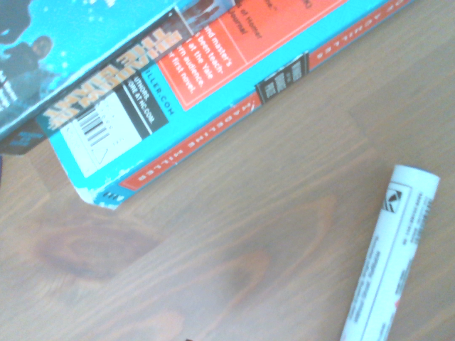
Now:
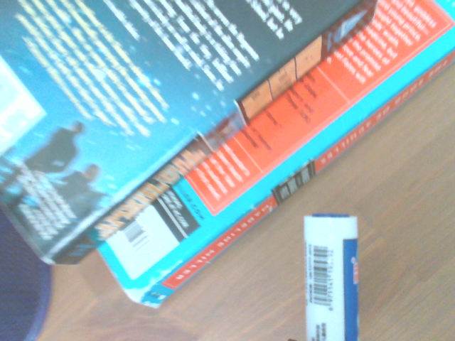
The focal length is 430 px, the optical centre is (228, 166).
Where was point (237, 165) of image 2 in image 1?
[218, 53]
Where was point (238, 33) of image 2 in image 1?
out of view
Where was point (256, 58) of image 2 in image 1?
out of view
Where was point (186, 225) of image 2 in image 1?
[152, 120]
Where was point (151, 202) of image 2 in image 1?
[114, 89]
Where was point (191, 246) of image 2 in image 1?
[156, 144]
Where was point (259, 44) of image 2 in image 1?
out of view
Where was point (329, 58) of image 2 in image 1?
out of view
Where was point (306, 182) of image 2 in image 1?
[296, 80]
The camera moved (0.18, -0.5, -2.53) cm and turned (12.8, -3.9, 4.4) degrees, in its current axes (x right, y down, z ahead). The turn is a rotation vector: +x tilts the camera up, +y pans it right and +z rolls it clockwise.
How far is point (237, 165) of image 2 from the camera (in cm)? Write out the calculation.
Same point in image 1: (218, 53)
Lens distortion: small
With the camera's turn undone = (218, 53) rotated by (-12.8, 3.9, -4.4) degrees = (242, 151)
Disparity in y = 151 - 165 = -14 px
Pixels from centre = 151 - 166 = -15 px
Depth = (focal length * move down - pixels from centre * move ahead) / disparity = (430 * (-0.5) - (-15) * (-2.53)) / (-14) = (-215 - 37.95) / (-14) = -252.95 / (-14) = 18.1 cm
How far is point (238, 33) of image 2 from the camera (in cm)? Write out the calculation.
Same point in image 1: out of view, so can't triangulate
Estimated depth ~ 16.6 cm
